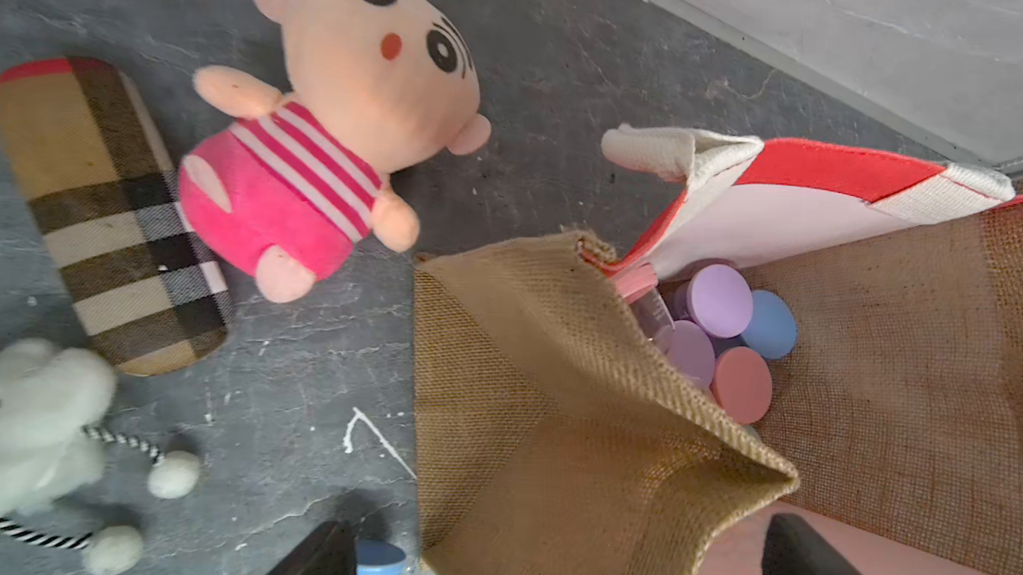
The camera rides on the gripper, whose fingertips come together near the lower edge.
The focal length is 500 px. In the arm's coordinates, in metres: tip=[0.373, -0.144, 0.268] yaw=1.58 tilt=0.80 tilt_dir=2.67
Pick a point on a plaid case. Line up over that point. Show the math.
Plaid case: at (80, 139)
Where the gripper would land: (388, 440)
Gap right in the picture ≈ -0.161 m
Gap up in the picture ≈ 0.143 m
Picture right, in the arm's axes = (cos(yaw), sin(yaw)) = (cos(1.58), sin(1.58)) = (-0.009, 1.000)
Picture up, in the arm's axes = (-sin(yaw), cos(yaw)) = (-1.000, -0.009)
Move = gap right × picture right + gap up × picture up = -0.161 × (-0.009, 1.000) + 0.143 × (-1.000, -0.009) = (-0.142, -0.162) m
New position = tip + move = (0.373, -0.144) + (-0.142, -0.162) = (0.231, -0.306) m
Length of the move = √((-0.142)² + (-0.162)²) = 0.215 m
Lined up before the move (within 0.02 m)? 0.215 ≥ 0.02, so no
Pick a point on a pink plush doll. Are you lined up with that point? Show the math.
Pink plush doll: at (285, 191)
Where the gripper would land: (388, 440)
Gap right in the picture ≈ -0.067 m
Gap up in the picture ≈ 0.121 m
Picture right, in the arm's axes = (cos(yaw), sin(yaw)) = (cos(1.58), sin(1.58)) = (-0.009, 1.000)
Picture up, in the arm's axes = (-sin(yaw), cos(yaw)) = (-1.000, -0.009)
Move = gap right × picture right + gap up × picture up = -0.067 × (-0.009, 1.000) + 0.121 × (-1.000, -0.009) = (-0.120, -0.068) m
New position = tip + move = (0.373, -0.144) + (-0.120, -0.068) = (0.253, -0.212) m
Length of the move = √((-0.120)² + (-0.068)²) = 0.138 m
Lined up (within 0.02 m)? 0.138 ≥ 0.02, so no
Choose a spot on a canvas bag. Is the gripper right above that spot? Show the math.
Canvas bag: at (899, 385)
Where the gripper would land: (388, 440)
Gap right in the picture ≈ 0.248 m
Gap up in the picture ≈ 0.029 m
Picture right, in the arm's axes = (cos(yaw), sin(yaw)) = (cos(1.58), sin(1.58)) = (-0.009, 1.000)
Picture up, in the arm's axes = (-sin(yaw), cos(yaw)) = (-1.000, -0.009)
Move = gap right × picture right + gap up × picture up = 0.248 × (-0.009, 1.000) + 0.029 × (-1.000, -0.009) = (-0.031, 0.248) m
New position = tip + move = (0.373, -0.144) + (-0.031, 0.248) = (0.342, 0.104) m
Length of the move = √((-0.031)² + 0.248²) = 0.250 m
Lined up (within 0.02 m)? 0.250 ≥ 0.02, so no
